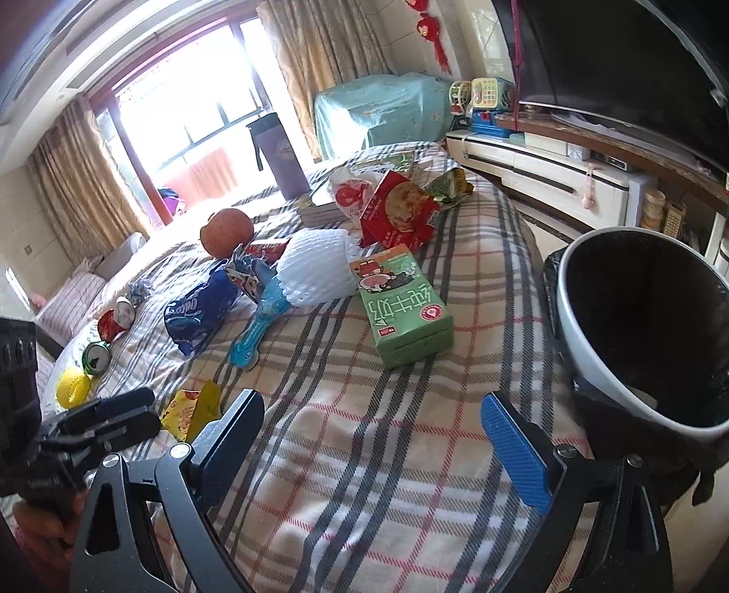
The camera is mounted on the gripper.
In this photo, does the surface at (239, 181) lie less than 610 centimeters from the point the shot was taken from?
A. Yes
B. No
A
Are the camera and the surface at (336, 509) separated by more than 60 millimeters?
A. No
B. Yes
B
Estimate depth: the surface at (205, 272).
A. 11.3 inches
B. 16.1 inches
B
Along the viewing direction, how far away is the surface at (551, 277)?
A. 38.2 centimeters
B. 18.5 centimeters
B
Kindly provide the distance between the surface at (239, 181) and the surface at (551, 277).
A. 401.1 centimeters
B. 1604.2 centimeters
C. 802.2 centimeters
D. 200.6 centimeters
A
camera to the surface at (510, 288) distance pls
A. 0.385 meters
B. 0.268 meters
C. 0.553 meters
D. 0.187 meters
D
